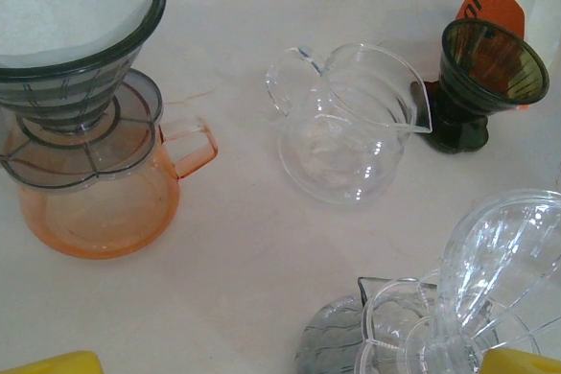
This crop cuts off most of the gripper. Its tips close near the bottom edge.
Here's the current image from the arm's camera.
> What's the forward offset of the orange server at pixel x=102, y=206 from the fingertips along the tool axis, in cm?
18.5 centimetres.
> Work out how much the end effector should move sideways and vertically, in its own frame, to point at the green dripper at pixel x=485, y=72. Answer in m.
The gripper should go 0.196 metres right and 0.052 metres up.
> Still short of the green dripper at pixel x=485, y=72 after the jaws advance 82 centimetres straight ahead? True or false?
False
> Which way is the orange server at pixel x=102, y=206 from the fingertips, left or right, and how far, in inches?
Estimate: 5.4 inches left.
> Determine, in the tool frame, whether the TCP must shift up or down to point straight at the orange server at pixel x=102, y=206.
It's down in the gripper's frame.
